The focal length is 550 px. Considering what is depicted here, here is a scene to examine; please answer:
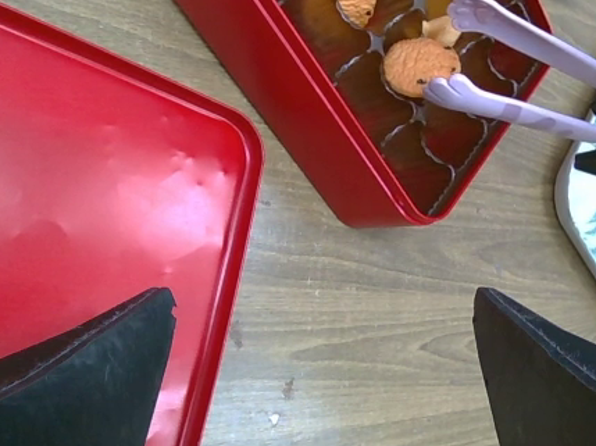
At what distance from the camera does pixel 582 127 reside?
26.9 centimetres

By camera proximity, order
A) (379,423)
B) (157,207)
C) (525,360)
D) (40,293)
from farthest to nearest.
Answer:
(379,423)
(157,207)
(40,293)
(525,360)

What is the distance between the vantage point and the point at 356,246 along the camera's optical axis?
0.322 metres

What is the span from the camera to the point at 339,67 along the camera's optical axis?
27.4 cm

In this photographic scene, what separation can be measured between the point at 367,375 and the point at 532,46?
0.204m

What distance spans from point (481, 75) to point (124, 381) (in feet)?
0.970

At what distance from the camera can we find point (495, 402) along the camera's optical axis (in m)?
0.127

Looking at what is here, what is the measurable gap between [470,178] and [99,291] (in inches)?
7.64

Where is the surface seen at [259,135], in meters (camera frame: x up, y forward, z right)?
(0.044, 0.277, -0.019)

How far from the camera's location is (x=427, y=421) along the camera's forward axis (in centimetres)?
34.5

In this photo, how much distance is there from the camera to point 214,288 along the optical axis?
0.271 metres

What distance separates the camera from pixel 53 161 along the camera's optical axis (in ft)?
0.773

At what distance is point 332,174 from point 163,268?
9.7cm

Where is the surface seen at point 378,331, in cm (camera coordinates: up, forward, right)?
(-6.6, 32.7, 4.9)

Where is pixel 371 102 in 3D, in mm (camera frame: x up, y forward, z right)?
(63, 283, 39)

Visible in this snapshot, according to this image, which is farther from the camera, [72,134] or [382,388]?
[382,388]

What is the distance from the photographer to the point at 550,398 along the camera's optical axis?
0.091 metres

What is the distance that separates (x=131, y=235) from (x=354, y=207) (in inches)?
4.53

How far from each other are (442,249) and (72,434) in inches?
11.67

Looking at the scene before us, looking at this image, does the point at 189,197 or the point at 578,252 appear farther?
the point at 578,252

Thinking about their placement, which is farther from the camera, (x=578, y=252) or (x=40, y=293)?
(x=578, y=252)

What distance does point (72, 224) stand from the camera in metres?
0.238

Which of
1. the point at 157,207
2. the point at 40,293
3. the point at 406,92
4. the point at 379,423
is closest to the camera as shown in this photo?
the point at 40,293
